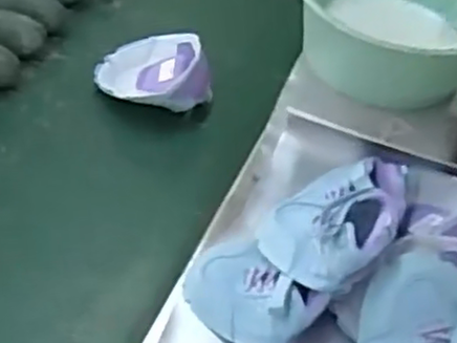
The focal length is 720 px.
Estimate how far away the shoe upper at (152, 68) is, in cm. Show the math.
Opposite edges: (94, 73), (209, 73)
Physical size ~ 16.4 cm
Size in the image = 209 - 94 = 115 px
Depth = focal length * physical size / size in the image = 720 * 16.4 / 115 = 102.7 cm
